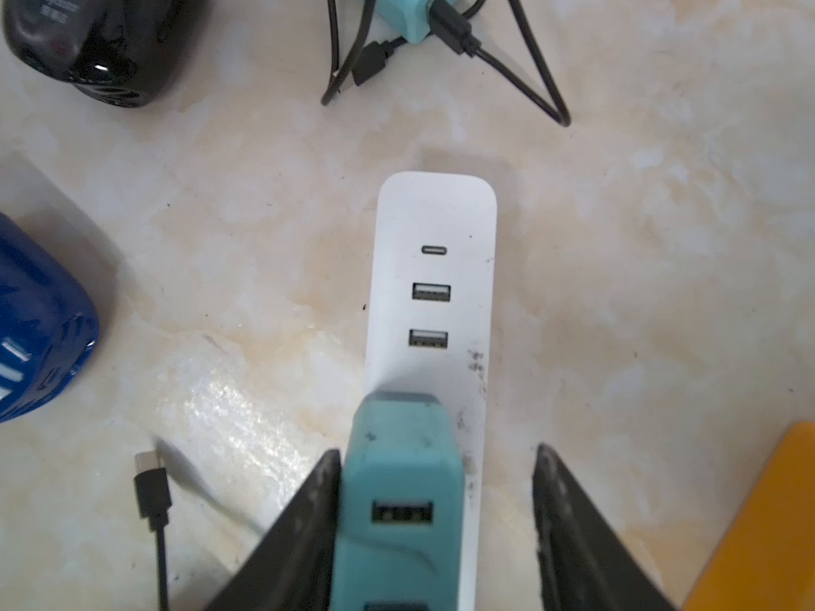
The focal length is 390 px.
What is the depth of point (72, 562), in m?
0.148
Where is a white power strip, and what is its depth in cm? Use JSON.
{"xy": [437, 211], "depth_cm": 12.9}
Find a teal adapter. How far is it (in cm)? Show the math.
Pixel: (375, 557)
Opposite edges: (339, 503), (462, 510)
Size in pixels = sqrt((462 - 339)^2 + (510 - 503)^2) = 123 px
True size ≈ 2.4 cm
Depth = focal length * true size / size in pixels = 390 * 2.4 / 123 = 7.6 cm
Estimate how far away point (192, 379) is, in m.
0.152
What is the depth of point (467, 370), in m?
0.126
